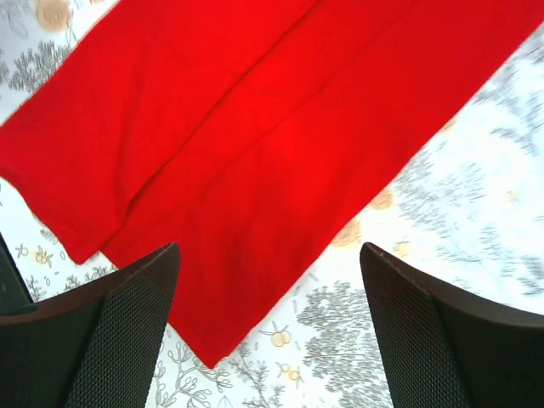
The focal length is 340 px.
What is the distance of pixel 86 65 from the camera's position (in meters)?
0.27

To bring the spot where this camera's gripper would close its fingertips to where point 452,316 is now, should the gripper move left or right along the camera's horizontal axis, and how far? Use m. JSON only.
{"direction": "right", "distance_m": 0.042}

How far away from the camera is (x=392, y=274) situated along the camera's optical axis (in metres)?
0.11

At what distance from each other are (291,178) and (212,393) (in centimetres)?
17.9

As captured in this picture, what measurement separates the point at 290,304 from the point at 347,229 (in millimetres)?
74

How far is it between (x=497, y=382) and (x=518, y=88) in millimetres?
291

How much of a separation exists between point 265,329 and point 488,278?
0.18 m

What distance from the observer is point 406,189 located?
0.867 feet

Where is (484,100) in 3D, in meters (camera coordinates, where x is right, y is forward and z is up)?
(0.172, 0.268, 0.087)

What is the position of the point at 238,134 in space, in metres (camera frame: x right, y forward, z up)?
(-0.027, 0.263, 0.057)

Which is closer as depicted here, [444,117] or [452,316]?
[452,316]

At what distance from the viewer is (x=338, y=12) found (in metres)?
0.27

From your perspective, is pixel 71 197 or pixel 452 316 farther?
pixel 71 197

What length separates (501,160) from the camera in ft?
0.87

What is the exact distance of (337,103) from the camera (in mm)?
263

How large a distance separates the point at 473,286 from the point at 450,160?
0.332ft

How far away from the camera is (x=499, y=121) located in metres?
0.27

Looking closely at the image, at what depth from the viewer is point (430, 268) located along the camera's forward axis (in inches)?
10.29

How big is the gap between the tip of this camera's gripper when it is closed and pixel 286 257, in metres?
0.11

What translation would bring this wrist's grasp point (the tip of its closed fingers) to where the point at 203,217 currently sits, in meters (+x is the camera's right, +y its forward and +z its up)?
(-0.052, 0.110, 0.012)

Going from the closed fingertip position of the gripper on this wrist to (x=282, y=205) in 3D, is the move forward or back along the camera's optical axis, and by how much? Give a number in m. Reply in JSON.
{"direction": "forward", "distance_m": 0.110}

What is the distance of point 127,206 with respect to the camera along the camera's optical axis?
0.26 meters

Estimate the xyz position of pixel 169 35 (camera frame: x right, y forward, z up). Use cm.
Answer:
(-8.2, 26.4, 13.8)
